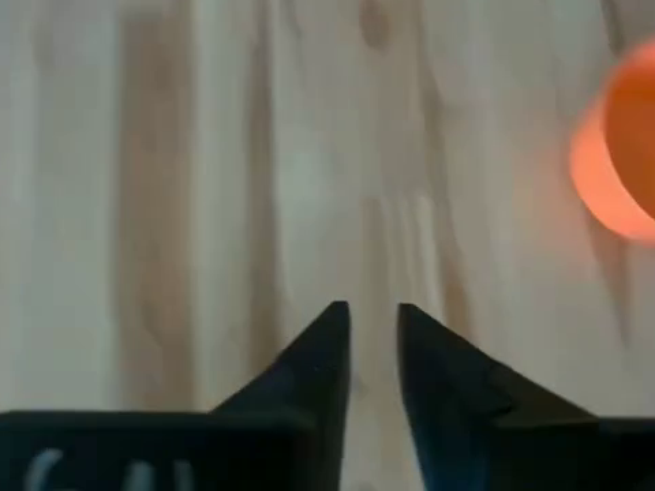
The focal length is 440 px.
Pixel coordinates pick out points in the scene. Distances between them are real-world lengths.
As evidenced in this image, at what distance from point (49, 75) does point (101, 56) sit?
0.099 ft

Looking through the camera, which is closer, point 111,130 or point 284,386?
point 284,386

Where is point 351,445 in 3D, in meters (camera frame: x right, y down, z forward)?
(0.013, 0.104, 0.227)

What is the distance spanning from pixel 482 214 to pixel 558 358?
0.303 ft

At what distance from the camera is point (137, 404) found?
0.223m

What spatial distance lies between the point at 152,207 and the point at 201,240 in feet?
0.106

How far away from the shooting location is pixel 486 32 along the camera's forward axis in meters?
0.284

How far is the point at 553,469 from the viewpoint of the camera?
0.044 m

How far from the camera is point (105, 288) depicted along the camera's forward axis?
233mm

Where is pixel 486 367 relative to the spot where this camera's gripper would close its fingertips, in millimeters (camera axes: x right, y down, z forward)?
(13, 0, -38)

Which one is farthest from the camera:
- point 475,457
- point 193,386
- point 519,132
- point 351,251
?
point 519,132

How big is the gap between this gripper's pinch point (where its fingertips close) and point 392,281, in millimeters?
139

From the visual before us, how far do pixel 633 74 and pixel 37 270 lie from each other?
0.346 metres

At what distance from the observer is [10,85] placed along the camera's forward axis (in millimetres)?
250

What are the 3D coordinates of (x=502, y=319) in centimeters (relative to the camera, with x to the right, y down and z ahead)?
(10.0, 4.2, 24.7)

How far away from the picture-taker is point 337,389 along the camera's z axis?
0.066 metres

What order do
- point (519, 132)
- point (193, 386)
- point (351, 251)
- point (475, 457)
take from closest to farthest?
1. point (475, 457)
2. point (193, 386)
3. point (351, 251)
4. point (519, 132)

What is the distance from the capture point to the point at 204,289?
0.237m

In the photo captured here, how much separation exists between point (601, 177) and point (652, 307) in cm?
8.9

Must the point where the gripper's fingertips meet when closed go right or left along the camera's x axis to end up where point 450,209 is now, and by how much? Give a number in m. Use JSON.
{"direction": "right", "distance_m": 0.059}

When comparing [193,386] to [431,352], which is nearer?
[431,352]

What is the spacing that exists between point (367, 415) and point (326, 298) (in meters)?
0.065

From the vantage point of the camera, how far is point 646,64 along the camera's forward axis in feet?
0.800

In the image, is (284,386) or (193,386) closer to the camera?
(284,386)

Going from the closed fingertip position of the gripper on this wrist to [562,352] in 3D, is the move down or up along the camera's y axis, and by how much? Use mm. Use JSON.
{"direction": "down", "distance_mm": 41}

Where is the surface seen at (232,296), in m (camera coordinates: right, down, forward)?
(-0.050, 0.027, 0.238)

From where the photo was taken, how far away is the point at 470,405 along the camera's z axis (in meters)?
0.062
